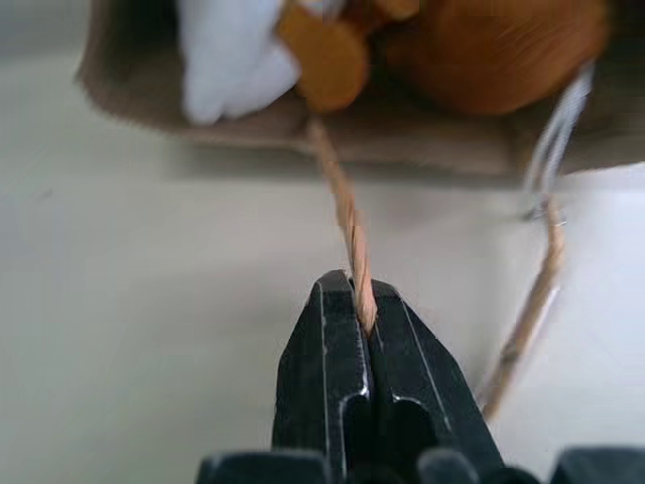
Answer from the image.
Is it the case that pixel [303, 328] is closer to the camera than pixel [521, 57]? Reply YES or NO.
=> YES
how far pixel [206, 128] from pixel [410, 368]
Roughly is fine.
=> ~4 inches
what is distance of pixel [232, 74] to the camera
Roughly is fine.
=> ~4 inches
